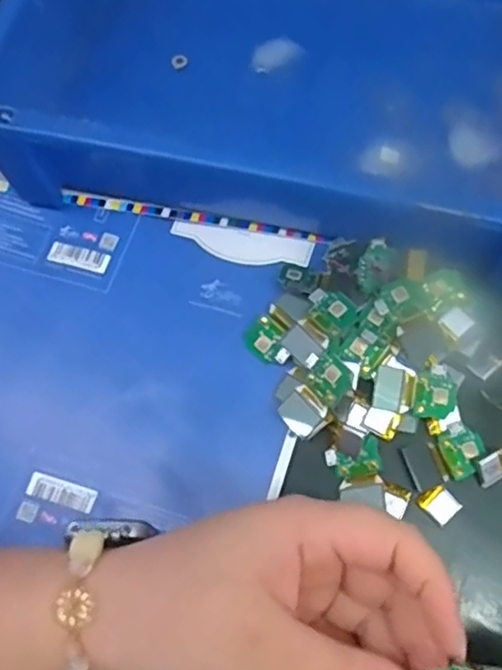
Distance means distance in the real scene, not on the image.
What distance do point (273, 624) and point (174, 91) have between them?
290mm

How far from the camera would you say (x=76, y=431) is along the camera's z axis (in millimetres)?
331

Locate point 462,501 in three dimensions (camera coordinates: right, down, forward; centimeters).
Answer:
(10.0, 7.9, 30.2)

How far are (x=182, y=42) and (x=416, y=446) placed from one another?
268 mm

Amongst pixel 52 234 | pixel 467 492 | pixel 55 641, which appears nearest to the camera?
pixel 55 641

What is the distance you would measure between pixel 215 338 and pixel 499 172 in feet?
0.569

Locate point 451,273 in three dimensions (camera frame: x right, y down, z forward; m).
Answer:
(0.100, -0.031, 0.320)

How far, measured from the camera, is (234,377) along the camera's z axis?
1.072 ft

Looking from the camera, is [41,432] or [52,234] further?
[52,234]

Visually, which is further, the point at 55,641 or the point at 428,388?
the point at 428,388

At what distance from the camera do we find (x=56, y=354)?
347 mm

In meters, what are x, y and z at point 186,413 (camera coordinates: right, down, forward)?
(-0.031, 0.038, 0.323)

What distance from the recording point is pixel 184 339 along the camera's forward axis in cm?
33.7

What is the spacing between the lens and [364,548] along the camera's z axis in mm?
230

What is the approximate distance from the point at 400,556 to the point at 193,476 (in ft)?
0.391

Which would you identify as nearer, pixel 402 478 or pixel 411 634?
pixel 411 634

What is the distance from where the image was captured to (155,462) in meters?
0.320

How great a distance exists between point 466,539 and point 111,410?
0.593 ft

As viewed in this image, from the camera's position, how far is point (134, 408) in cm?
32.8

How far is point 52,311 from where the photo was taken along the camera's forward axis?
35.5cm

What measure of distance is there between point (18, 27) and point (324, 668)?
0.323m

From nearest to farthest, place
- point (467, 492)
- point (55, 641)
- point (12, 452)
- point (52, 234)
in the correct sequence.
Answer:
1. point (55, 641)
2. point (467, 492)
3. point (12, 452)
4. point (52, 234)

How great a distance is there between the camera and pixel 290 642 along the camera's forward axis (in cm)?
21.1
